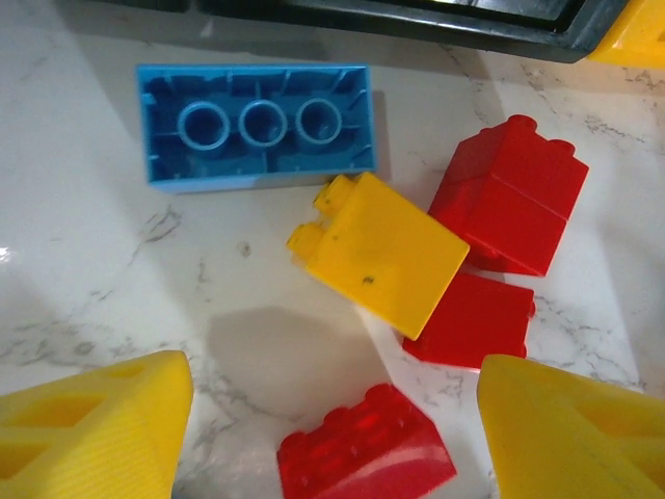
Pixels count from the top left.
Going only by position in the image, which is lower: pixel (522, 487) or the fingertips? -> pixel (522, 487)
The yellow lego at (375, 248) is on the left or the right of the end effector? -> right
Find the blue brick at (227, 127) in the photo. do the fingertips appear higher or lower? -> lower
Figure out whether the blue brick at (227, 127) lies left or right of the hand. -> left
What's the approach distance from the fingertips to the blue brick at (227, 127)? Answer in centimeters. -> 4.3 cm
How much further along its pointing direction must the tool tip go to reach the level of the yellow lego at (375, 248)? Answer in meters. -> 0.028 m
